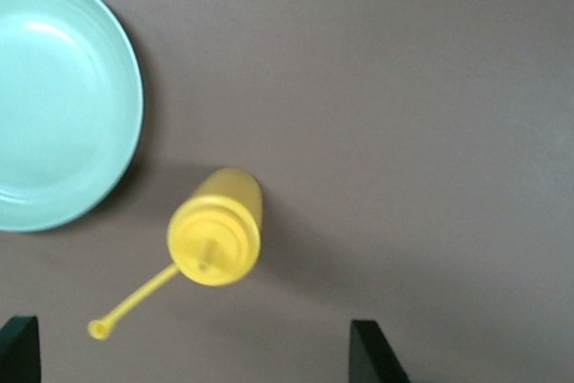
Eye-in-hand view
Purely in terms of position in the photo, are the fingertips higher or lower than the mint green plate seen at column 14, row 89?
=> lower
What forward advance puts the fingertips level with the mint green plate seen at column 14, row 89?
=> ~0.261 m
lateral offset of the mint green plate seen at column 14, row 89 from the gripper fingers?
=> left by 0.159 m
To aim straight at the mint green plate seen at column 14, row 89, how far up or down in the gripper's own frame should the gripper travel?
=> up by 0.069 m
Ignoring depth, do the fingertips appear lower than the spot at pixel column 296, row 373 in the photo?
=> no
